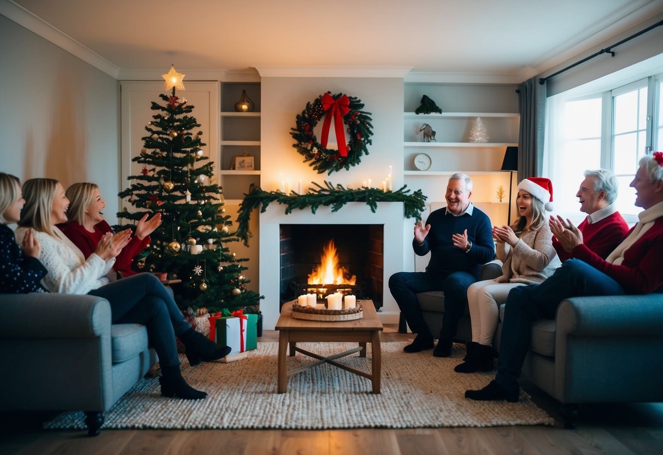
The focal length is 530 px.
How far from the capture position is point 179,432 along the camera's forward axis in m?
2.42

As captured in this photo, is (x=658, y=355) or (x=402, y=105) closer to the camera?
(x=658, y=355)

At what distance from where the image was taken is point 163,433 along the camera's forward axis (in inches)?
94.3

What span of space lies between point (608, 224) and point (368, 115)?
8.89 feet

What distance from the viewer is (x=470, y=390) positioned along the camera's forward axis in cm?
283

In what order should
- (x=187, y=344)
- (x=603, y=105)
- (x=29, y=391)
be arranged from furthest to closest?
(x=603, y=105) → (x=187, y=344) → (x=29, y=391)

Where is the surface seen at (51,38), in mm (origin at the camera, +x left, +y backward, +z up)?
(2099, -4012, 1421)

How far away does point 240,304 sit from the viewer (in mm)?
4125

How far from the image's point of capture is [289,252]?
5.38 metres

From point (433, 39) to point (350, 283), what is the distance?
8.01ft

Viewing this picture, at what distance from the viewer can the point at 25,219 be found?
2.49m

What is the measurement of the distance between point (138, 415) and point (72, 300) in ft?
2.24

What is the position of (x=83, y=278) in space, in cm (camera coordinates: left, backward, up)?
(115, -247, -24)

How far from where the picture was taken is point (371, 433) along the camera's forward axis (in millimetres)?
2410

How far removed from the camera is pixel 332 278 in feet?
17.6

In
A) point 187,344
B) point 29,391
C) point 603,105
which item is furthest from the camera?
point 603,105

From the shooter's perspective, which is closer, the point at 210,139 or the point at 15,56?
the point at 15,56

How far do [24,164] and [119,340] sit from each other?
198 centimetres

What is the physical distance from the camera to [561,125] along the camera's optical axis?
496 centimetres

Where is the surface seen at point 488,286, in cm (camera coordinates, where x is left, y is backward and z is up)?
(-95, -324, -36)

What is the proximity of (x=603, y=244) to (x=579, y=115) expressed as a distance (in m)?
2.49

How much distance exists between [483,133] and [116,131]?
3614 millimetres

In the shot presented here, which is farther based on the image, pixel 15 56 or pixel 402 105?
pixel 402 105
